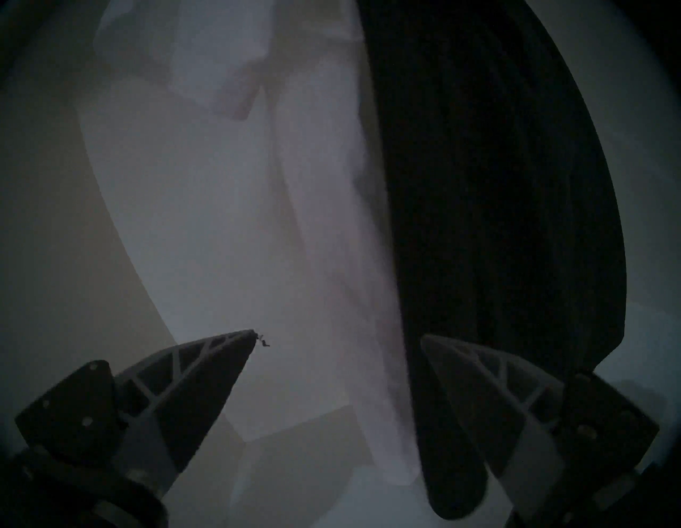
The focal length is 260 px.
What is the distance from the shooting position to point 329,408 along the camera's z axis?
0.59 m

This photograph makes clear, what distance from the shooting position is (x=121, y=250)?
1.514 feet

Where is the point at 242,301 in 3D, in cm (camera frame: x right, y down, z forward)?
(-19.8, 7.4, 51.7)

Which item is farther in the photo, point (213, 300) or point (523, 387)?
point (213, 300)

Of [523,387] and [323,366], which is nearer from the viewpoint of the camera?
[523,387]

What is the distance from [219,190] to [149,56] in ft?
1.03

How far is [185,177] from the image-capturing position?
0.46m

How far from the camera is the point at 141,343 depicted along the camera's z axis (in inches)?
17.00

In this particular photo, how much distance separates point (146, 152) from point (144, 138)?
0.03m

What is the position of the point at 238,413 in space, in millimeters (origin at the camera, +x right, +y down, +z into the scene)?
(-241, 353, 576)

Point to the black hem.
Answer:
(453,479)

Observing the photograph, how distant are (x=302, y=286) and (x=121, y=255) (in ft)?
1.22

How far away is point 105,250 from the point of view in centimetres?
42.0

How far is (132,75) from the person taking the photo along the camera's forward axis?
395 mm

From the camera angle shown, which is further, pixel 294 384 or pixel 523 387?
pixel 294 384

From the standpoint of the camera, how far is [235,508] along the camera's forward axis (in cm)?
42.8

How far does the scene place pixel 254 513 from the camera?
0.41 meters

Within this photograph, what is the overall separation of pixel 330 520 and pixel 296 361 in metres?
0.30
